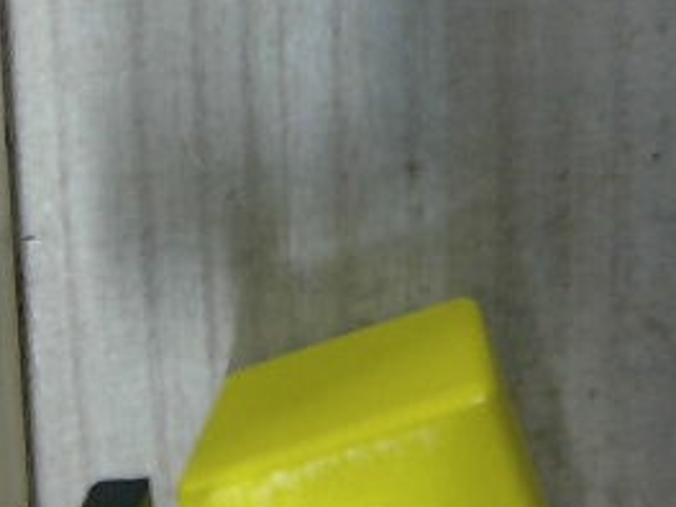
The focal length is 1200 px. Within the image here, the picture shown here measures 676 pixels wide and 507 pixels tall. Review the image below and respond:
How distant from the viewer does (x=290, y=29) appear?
20.5 cm

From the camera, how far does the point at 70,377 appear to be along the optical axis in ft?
0.731

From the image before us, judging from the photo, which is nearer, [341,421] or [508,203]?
[341,421]

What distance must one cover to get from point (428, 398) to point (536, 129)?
0.189 ft

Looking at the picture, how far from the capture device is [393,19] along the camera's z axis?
203 mm

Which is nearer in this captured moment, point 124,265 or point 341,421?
point 341,421

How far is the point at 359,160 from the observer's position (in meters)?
0.210

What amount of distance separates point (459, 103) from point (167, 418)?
78 mm

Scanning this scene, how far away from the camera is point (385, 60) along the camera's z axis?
20.5cm

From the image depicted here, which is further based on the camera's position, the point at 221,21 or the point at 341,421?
the point at 221,21

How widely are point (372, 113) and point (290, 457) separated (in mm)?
64

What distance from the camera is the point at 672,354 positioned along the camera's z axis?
0.704ft

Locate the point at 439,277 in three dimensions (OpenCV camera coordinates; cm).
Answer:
(1.8, 0.4, 21.4)

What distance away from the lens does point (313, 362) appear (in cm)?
20.7

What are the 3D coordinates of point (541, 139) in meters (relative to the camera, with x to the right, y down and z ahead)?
(0.035, -0.020, 0.207)

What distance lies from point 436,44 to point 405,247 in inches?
1.43

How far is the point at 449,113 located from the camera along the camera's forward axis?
0.207 meters

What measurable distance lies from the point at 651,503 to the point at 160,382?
3.62 inches

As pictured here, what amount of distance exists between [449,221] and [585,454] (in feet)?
0.163

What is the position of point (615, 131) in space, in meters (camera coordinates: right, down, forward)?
(0.048, -0.021, 0.205)

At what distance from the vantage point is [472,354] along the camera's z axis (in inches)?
7.22
